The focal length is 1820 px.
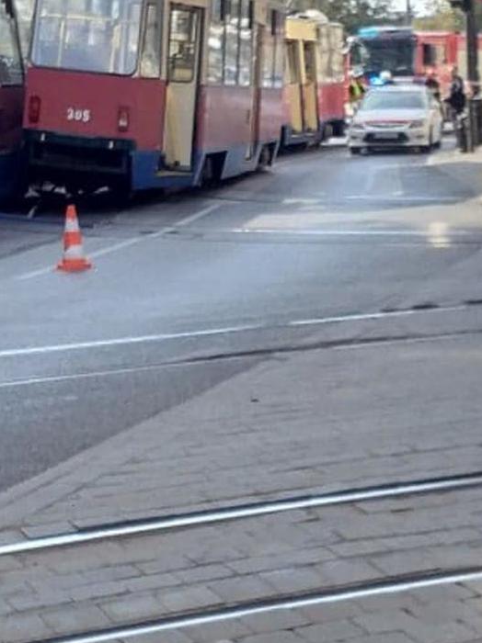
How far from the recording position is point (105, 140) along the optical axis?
24.6 m

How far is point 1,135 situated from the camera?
24.8 meters

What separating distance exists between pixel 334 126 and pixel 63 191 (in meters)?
25.0

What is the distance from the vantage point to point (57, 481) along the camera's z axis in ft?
27.2

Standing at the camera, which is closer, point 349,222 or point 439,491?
point 439,491

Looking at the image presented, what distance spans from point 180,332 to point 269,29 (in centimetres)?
2021

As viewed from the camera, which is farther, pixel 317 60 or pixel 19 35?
pixel 317 60

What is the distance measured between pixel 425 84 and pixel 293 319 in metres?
40.1

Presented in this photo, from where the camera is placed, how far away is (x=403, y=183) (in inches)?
1208

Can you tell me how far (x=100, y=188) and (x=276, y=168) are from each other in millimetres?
10160

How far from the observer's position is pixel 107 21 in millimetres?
24747

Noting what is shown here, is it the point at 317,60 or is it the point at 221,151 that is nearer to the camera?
the point at 221,151

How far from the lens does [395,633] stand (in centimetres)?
590

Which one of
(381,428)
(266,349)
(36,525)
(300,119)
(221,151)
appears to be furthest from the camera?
(300,119)

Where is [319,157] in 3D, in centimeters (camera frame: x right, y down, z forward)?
(183, -381, 4232)

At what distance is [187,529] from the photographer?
7.40 meters

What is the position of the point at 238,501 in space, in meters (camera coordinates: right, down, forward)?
(-0.01, 0.78, 7.87)

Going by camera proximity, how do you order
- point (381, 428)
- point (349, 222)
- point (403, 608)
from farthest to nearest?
point (349, 222), point (381, 428), point (403, 608)

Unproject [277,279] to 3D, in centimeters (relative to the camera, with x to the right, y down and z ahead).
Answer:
(34, -39, 1695)

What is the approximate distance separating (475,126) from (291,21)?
544 cm

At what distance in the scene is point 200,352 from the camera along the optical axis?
12.5 m

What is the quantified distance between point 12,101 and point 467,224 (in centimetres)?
696

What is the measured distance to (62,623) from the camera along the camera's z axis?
242 inches
